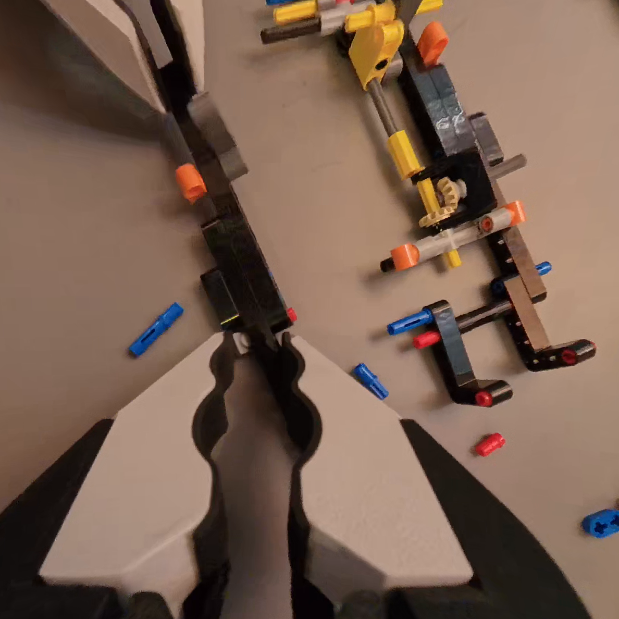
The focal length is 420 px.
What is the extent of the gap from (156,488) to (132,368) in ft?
0.282

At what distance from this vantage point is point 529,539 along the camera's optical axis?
0.068 metres

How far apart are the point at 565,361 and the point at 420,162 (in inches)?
3.73

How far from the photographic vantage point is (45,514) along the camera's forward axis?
0.203ft

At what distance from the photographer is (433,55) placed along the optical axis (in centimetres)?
18.9

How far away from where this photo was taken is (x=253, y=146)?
17.7cm

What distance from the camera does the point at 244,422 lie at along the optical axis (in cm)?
14.9

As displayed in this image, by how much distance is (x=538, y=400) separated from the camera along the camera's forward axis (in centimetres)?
17.5

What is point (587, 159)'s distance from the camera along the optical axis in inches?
8.10

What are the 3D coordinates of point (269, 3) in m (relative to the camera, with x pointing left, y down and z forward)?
(0.018, -0.115, 0.185)

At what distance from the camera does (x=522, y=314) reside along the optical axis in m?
0.172

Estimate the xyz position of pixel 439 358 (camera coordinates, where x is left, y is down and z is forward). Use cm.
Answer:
(-4.9, 2.2, 17.1)

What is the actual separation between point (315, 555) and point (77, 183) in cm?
15.6

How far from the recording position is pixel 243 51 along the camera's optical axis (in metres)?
0.186

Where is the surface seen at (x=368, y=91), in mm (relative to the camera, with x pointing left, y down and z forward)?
(-21, -84, 192)

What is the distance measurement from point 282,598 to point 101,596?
0.355ft
